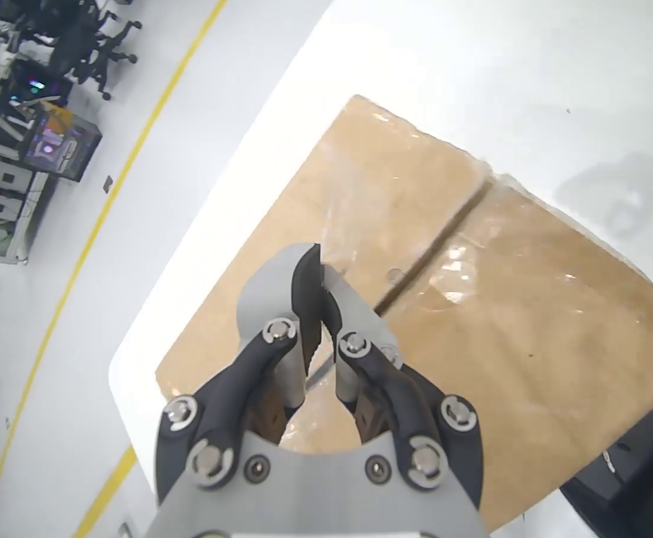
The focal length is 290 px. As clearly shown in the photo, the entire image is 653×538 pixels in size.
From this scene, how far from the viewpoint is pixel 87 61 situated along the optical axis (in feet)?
6.810

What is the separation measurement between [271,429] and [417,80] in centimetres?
41.7

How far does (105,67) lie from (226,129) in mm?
1721

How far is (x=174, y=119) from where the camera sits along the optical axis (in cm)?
170.6

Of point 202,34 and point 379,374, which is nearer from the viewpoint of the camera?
point 379,374

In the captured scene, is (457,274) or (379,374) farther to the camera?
(457,274)

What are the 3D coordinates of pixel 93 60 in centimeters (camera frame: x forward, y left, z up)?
(212.7, 191.3, 171.8)

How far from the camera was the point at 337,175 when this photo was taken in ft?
0.646

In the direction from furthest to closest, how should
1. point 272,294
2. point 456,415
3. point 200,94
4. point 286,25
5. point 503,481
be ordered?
point 200,94 > point 286,25 > point 503,481 > point 272,294 > point 456,415

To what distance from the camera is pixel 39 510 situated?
77.65 inches

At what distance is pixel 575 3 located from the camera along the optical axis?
279mm

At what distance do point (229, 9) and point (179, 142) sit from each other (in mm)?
870

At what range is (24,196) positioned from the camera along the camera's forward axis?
2.332 metres

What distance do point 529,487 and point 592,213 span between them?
0.257 metres

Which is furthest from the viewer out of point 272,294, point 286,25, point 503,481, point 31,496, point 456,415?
point 31,496

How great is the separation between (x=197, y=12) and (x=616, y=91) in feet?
8.069

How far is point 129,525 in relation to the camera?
1.418 meters

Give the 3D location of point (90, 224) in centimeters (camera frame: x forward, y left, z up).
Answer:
(204.3, 178.2, 33.5)

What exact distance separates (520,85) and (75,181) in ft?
10.005

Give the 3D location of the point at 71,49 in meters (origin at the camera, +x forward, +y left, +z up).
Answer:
(1.957, 1.975, 1.700)

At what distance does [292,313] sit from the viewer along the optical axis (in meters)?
0.095

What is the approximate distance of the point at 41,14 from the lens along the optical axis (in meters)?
1.807

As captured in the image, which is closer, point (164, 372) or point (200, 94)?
point (164, 372)
